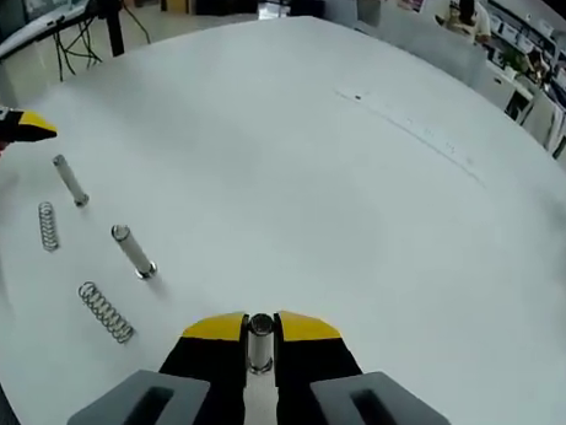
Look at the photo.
Question: Taking 50 cm as the threshold, is the spot at (289, 179) beyond it from the camera? Return a boolean.
Answer: false

Question: Say the depth of the spot at (328, 286). Give it in centimeters. Leave out the unit.
Answer: 19.2

Question: Need depth of the spot at (350, 334) from the camera. Give it in centimeters. Leave out the unit.
Answer: 17.0

